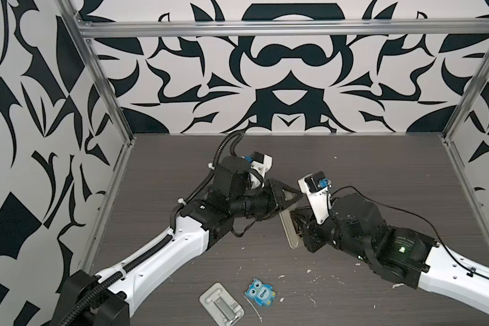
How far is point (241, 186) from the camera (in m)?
0.641
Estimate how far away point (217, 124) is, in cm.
123.4
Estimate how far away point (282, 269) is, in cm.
91.3
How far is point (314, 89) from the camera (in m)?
1.128
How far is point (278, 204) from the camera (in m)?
0.682
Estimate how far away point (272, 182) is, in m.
0.699
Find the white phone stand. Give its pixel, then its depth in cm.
(226, 311), 82.1 cm
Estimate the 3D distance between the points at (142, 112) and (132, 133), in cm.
12.1
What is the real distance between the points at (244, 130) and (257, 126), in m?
0.051
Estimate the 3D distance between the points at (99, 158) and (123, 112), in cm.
19.4
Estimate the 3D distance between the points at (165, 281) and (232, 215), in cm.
16.5
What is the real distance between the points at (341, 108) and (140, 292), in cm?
92.0
